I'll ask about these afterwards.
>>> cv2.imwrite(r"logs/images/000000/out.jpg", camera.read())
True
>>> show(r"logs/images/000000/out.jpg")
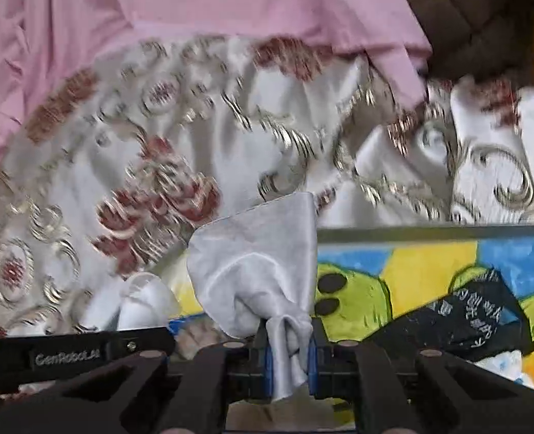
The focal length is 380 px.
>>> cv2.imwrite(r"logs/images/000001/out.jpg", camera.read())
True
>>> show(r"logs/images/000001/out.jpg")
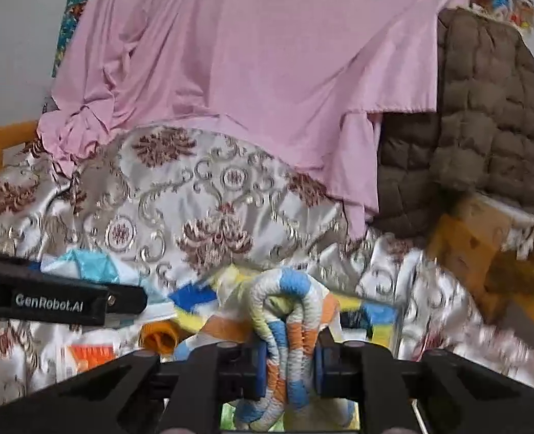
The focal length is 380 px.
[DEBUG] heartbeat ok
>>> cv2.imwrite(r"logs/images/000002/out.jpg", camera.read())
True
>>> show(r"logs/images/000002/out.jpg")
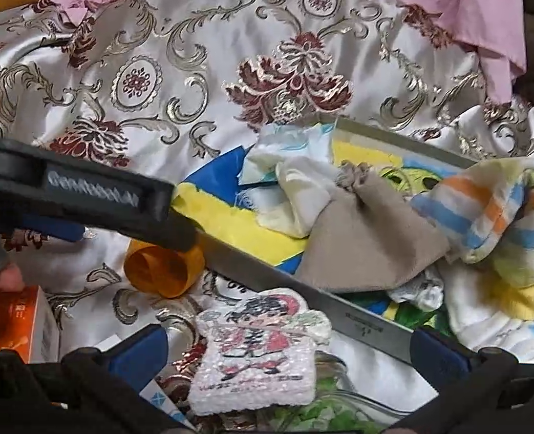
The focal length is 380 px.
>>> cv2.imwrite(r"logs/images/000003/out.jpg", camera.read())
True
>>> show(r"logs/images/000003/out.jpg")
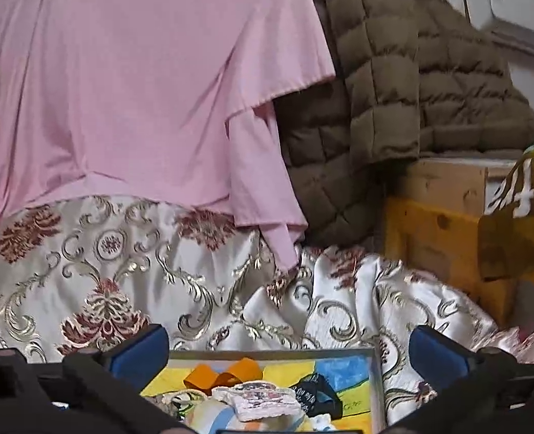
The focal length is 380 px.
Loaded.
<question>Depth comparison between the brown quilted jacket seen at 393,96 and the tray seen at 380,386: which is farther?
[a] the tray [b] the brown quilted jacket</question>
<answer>b</answer>
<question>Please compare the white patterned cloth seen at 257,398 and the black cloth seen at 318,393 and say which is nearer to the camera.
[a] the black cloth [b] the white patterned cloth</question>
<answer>b</answer>
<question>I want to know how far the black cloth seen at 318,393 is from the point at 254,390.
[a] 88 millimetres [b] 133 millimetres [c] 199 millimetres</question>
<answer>a</answer>
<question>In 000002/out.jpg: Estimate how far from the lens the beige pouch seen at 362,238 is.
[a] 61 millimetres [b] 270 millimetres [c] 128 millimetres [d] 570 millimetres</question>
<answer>b</answer>
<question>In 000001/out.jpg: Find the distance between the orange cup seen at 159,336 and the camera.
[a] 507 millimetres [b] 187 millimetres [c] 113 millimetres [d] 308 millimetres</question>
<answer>a</answer>
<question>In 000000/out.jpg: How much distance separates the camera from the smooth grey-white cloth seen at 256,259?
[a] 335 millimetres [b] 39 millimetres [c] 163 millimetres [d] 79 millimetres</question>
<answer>c</answer>
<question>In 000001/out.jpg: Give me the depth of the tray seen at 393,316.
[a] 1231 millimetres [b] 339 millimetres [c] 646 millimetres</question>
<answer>c</answer>
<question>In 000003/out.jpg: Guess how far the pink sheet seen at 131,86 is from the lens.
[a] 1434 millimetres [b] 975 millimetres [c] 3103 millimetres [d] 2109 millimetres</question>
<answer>b</answer>
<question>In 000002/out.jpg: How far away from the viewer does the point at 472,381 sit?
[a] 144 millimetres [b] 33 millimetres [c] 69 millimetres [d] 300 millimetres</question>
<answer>c</answer>
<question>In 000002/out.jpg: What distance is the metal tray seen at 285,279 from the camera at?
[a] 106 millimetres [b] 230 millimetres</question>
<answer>b</answer>
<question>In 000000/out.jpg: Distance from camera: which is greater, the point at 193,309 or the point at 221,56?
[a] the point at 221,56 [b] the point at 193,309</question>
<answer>a</answer>
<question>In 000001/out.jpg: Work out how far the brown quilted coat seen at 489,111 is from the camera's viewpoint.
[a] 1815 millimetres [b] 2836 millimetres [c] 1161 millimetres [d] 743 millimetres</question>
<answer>d</answer>
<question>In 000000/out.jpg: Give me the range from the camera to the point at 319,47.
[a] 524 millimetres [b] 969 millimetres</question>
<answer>a</answer>
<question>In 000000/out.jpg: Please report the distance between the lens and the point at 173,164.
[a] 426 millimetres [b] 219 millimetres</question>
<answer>a</answer>
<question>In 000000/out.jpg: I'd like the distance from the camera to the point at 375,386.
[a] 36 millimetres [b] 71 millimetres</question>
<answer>b</answer>
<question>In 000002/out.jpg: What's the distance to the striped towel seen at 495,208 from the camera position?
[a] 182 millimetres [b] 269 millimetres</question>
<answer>a</answer>
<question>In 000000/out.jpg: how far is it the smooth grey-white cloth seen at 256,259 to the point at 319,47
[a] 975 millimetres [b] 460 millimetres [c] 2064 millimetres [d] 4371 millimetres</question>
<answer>b</answer>
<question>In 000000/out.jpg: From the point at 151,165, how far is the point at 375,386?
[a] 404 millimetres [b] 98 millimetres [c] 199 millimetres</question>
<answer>a</answer>
